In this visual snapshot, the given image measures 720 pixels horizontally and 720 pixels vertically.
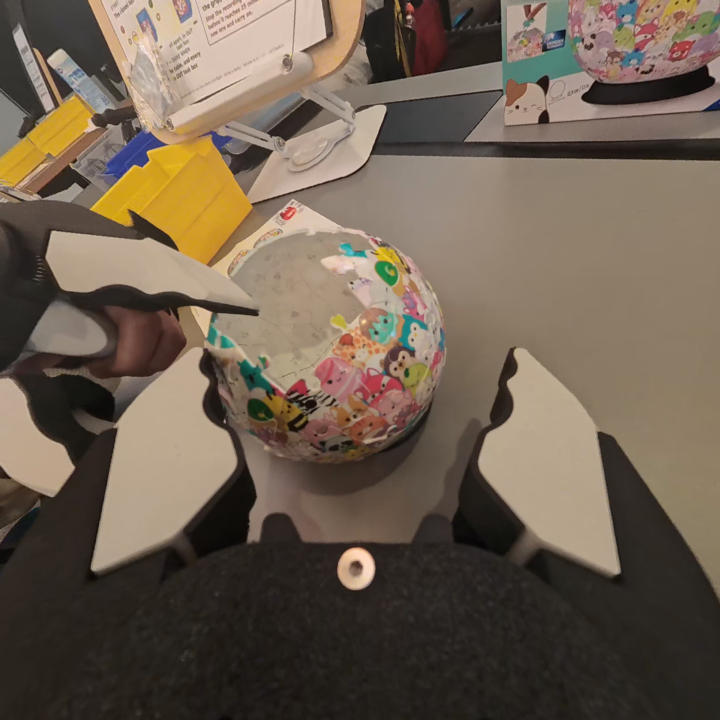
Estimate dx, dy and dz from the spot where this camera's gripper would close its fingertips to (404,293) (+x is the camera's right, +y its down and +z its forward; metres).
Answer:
(0.019, -0.018, -0.016)

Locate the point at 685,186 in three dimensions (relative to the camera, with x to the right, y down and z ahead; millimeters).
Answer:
(225, -119, 208)

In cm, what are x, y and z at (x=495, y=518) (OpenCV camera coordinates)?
(2.9, 3.4, 6.5)

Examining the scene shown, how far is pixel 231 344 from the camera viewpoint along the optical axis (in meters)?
0.125

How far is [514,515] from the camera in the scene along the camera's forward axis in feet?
0.200

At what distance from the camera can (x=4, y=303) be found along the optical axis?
13.0 cm

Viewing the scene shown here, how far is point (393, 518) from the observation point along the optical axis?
0.184m

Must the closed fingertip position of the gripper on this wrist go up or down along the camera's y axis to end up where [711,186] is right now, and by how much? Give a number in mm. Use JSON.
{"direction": "up", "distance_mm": 106}

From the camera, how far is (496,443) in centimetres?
7.6

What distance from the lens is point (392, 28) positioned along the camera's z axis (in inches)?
48.24

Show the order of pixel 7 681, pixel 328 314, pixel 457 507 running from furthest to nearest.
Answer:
pixel 457 507 → pixel 328 314 → pixel 7 681

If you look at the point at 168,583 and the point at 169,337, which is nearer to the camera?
the point at 168,583

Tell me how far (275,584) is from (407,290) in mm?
109

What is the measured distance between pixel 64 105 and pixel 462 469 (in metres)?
2.169

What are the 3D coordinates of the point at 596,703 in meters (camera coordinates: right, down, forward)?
(0.029, 0.042, 0.037)

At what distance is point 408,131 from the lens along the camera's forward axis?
40.1 centimetres

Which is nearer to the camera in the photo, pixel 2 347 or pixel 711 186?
pixel 2 347

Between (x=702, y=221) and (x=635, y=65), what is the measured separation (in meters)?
0.144

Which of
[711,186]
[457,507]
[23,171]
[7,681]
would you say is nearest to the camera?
[7,681]

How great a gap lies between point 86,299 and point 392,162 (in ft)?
1.208

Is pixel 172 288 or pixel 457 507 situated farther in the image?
pixel 457 507

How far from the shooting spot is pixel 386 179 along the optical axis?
14.44 inches

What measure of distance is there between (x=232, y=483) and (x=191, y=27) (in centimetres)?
48.0

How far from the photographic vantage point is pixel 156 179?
52.4 cm

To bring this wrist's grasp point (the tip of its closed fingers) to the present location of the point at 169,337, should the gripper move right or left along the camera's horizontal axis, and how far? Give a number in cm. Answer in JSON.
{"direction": "left", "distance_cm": 13.0}

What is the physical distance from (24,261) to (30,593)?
15.1 cm

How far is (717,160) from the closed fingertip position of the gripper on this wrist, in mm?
286
